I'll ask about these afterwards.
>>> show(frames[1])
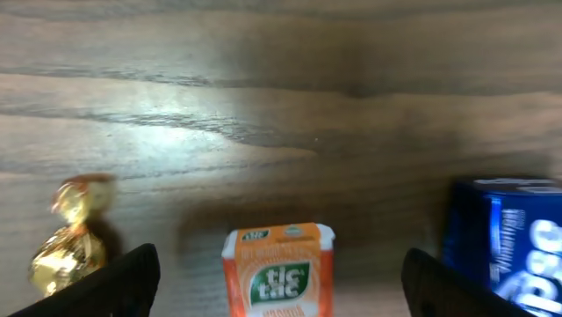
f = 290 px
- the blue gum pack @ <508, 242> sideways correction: Right: 7.9 cm
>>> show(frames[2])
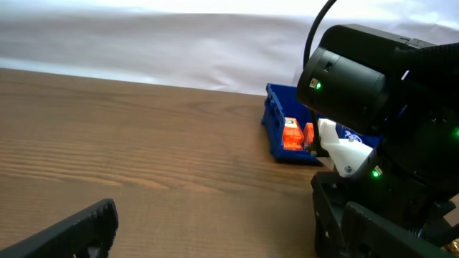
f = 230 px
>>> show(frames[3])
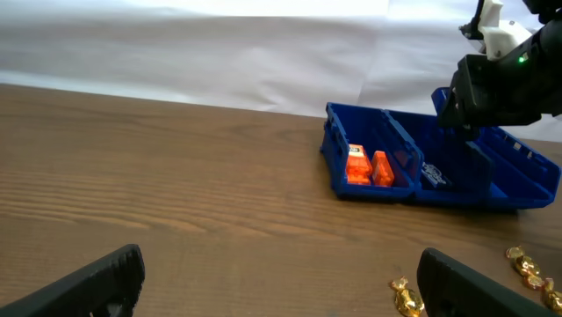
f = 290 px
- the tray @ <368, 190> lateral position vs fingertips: Right: 10.9 cm
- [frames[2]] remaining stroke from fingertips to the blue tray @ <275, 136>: 29.6 cm
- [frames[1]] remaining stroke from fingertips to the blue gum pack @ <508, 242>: 0.8 cm
